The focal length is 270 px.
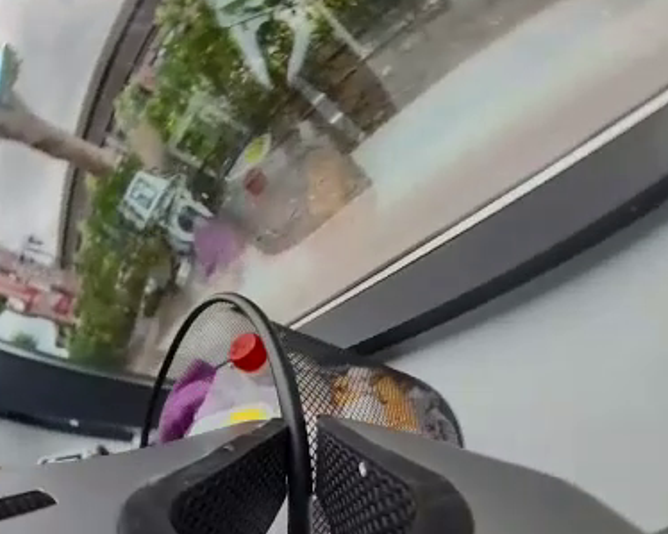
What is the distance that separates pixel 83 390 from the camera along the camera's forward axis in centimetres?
43.5

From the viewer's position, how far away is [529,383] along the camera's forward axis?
23.3 cm

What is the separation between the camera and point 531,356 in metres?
0.24

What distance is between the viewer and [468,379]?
0.28m

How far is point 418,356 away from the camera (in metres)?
0.32

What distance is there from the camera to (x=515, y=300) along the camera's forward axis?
275 mm

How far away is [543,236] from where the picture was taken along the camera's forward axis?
23.9 cm

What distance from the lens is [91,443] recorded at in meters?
0.79

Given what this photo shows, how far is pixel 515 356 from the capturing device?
0.25m
